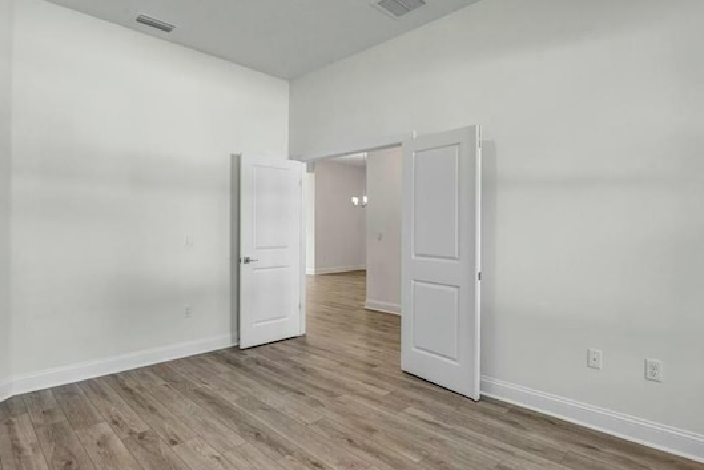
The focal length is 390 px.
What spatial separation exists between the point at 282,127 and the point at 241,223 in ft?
4.65

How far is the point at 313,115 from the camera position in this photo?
458cm

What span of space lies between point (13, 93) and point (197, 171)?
152cm

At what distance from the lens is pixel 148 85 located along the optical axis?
3688 millimetres

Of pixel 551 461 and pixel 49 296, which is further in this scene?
pixel 49 296

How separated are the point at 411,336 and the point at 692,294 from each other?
1.96 metres

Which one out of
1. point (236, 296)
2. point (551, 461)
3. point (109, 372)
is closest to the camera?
point (551, 461)

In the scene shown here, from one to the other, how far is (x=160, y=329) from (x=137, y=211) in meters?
1.17

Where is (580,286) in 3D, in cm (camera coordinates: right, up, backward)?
(155, -35, -269)

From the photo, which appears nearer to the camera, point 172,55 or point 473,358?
point 473,358

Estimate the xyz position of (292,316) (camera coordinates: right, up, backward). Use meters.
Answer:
(-0.72, -0.97, -4.62)

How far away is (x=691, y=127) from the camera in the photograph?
230 cm

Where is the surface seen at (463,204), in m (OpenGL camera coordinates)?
(0.88, 0.24, -3.09)

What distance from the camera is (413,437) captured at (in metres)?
2.45

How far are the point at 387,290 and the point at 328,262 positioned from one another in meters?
4.84

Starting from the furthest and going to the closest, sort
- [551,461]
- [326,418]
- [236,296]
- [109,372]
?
1. [236,296]
2. [109,372]
3. [326,418]
4. [551,461]

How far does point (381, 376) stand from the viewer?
347cm

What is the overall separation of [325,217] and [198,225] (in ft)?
22.7

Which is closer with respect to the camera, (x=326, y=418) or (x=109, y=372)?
(x=326, y=418)

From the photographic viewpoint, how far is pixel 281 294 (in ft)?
14.8

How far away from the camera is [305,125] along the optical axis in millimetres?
4686

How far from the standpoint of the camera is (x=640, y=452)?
233 centimetres

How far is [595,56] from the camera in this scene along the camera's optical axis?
8.62 ft
